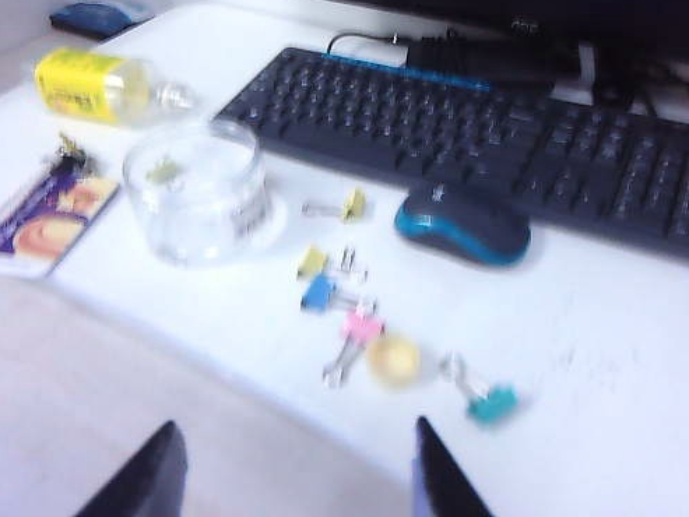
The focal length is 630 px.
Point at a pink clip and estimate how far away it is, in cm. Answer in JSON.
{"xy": [362, 327], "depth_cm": 40.0}
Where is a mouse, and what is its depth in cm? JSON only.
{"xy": [456, 220], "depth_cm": 43.9}
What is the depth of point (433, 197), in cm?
45.3
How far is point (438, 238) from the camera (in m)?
0.444
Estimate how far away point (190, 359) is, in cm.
47.0
